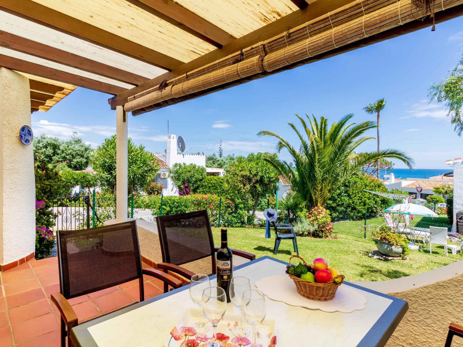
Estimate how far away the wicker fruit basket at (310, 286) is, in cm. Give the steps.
Endpoints: (289, 258), (342, 282)
Actual size ≈ 25.6 cm
Size in pixels = √((342 − 289)² + (282 − 258)²) = 58 px
Focal length ≈ 250 px
Distance = focal length × actual size / size in pixels = 250 × 25.6 / 58 = 110.3 cm
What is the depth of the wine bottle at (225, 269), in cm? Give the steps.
Endpoints: (227, 229), (227, 300)
Actual size ≈ 32.8 cm
Size in pixels = 300 − 229 = 71 px
Distance = focal length × actual size / size in pixels = 250 × 32.8 / 71 = 115.5 cm
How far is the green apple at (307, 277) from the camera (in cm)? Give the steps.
Endpoints: (300, 277), (315, 281)
Actual size ≈ 7.1 cm
Size in pixels = √((315 − 300)² + (281 − 277)²) = 16 px
Distance = focal length × actual size / size in pixels = 250 × 7.1 / 16 = 110.9 cm
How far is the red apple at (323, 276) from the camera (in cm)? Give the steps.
Endpoints: (314, 277), (332, 277)
Actual size ≈ 8.0 cm
Size in pixels = 332 − 314 = 18 px
Distance = focal length × actual size / size in pixels = 250 × 8.0 / 18 = 111.1 cm
